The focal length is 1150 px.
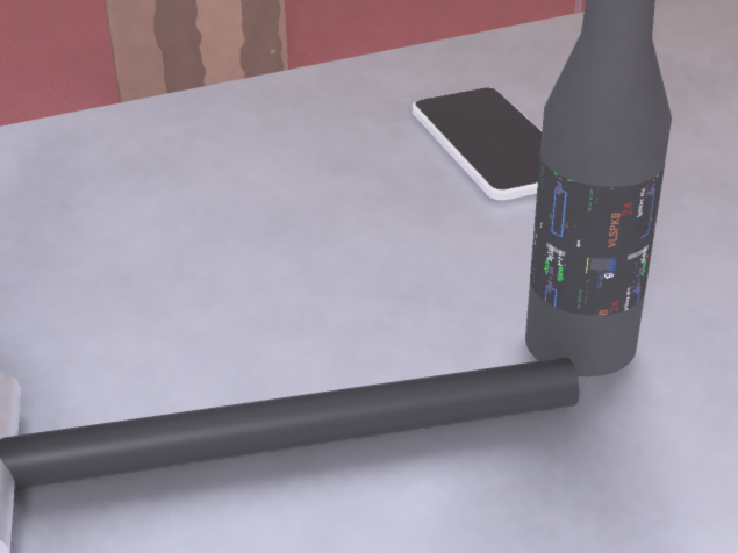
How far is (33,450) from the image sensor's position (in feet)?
1.729

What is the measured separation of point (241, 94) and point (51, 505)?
0.430 metres

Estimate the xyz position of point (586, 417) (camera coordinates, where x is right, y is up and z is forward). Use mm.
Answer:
(109, -71, 576)

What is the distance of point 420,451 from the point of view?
55.8 cm

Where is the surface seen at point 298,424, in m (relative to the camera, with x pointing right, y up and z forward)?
(-0.034, -0.070, 0.545)

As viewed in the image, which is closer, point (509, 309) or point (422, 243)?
point (509, 309)

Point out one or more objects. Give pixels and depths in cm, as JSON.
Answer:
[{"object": "phone", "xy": [486, 139], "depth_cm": 79.9}]

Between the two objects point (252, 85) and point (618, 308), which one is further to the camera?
point (252, 85)

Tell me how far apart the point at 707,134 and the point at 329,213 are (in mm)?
285

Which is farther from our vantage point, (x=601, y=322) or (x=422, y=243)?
(x=422, y=243)

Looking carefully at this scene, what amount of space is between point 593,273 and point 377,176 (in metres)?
0.246

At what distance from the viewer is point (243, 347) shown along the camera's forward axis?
626 mm

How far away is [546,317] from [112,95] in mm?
2159

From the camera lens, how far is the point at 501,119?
825mm

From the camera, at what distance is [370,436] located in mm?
559

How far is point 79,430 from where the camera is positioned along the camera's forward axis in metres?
0.536

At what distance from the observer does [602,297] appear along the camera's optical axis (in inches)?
22.55

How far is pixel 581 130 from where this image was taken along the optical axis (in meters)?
0.526
